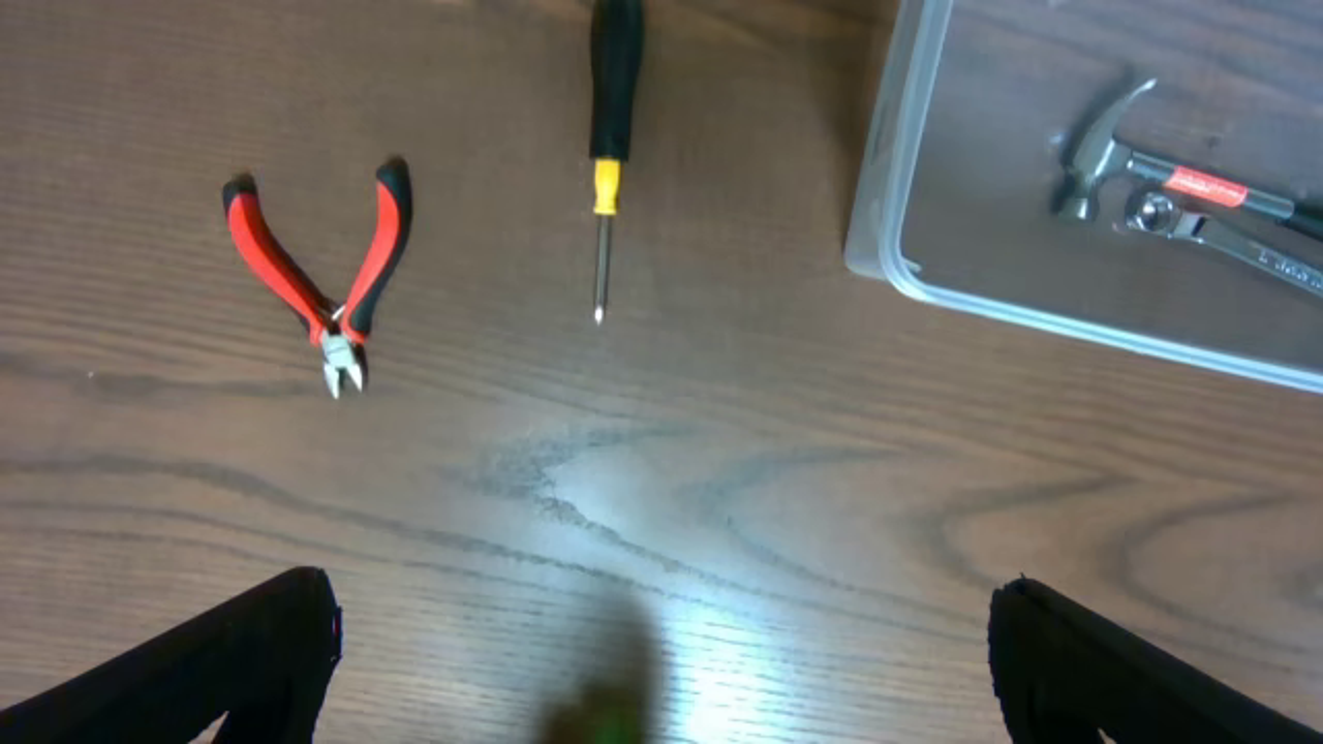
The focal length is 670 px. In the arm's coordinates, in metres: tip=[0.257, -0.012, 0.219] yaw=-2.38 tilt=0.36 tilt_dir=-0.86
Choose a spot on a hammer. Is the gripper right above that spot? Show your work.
Hammer: pixel (1104, 158)
Going straight down, the gripper lands at: (655, 397)
Gap right in the image ≈ 0.209 m
Gap up in the image ≈ 0.115 m
Image right, in the arm's axes = (cos(yaw), sin(yaw)) = (cos(-2.38), sin(-2.38)) = (-0.724, -0.690)
Image up, in the arm's axes = (-sin(yaw), cos(yaw)) = (0.690, -0.724)
Move = gap right · image right + gap up · image up = 0.209 · (-0.724, -0.690) + 0.115 · (0.690, -0.724) = (-0.072, -0.227) m
New position = tip + move = (0.257, -0.012) + (-0.072, -0.227) = (0.185, -0.239) m
Distance to move = √((-0.072)² + (-0.227)²) = 0.238 m
Lined up (within 0.02 m)? 0.238 ≥ 0.02, so no
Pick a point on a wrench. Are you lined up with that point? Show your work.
Wrench: pixel (1154, 215)
Going straight down, the gripper lands at: (655, 397)
Gap right in the image ≈ 0.236 m
Gap up in the image ≈ 0.089 m
Image right, in the arm's axes = (cos(yaw), sin(yaw)) = (cos(-2.38), sin(-2.38)) = (-0.724, -0.690)
Image up, in the arm's axes = (-sin(yaw), cos(yaw)) = (0.690, -0.724)
Move = gap right · image right + gap up · image up = 0.236 · (-0.724, -0.690) + 0.089 · (0.690, -0.724) = (-0.109, -0.227) m
New position = tip + move = (0.257, -0.012) + (-0.109, -0.227) = (0.148, -0.239) m
Distance to move = √((-0.109)² + (-0.227)²) = 0.252 m
Lined up (within 0.02 m)? 0.252 ≥ 0.02, so no
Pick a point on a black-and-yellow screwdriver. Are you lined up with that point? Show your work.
Black-and-yellow screwdriver: pixel (608, 96)
Going straight down, the gripper lands at: (655, 397)
Gap right in the image ≈ -0.022 m
Gap up in the image ≈ 0.137 m
Image right, in the arm's axes = (cos(yaw), sin(yaw)) = (cos(-2.38), sin(-2.38)) = (-0.724, -0.690)
Image up, in the arm's axes = (-sin(yaw), cos(yaw)) = (0.690, -0.724)
Move = gap right · image right + gap up · image up = -0.022 · (-0.724, -0.690) + 0.137 · (0.690, -0.724) = (0.110, -0.084) m
New position = tip + move = (0.257, -0.012) + (0.110, -0.084) = (0.367, -0.096) m
Distance to move = √(0.110² + (-0.084)²) = 0.138 m
Lined up (within 0.02 m)? 0.138 ≥ 0.02, so no
